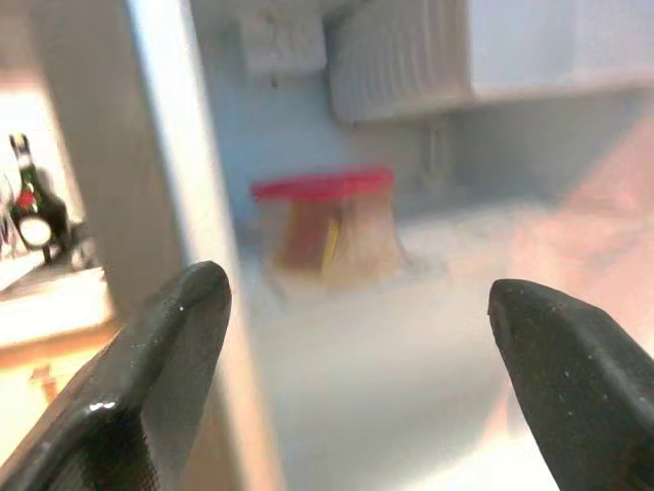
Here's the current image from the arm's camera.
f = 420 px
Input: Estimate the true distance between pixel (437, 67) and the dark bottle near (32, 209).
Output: 35.7 inches
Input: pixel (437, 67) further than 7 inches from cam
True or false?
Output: True
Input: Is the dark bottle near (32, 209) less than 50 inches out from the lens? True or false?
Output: True
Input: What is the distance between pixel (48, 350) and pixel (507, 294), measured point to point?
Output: 24.3 inches
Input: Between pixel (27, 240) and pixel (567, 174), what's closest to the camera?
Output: Pixel (567, 174)
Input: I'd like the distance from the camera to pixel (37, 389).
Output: 21.3 inches
